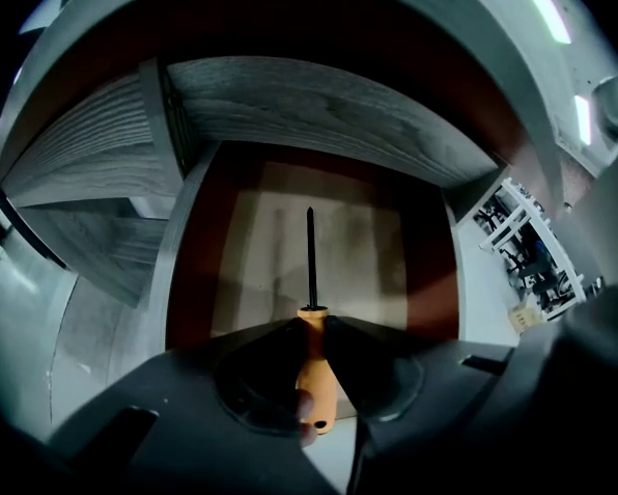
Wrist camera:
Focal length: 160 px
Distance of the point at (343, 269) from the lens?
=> 13.3 centimeters.
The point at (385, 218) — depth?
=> 15.7 centimeters.
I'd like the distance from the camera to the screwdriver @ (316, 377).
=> 10.2 centimeters.
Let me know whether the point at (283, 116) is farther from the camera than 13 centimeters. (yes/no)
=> No.
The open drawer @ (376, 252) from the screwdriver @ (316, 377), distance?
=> 11.9 centimeters.
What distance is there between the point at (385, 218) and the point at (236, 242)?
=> 14.7 centimeters.
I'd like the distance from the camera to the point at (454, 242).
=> 9.5 centimeters.
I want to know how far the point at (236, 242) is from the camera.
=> 12.2 centimeters.
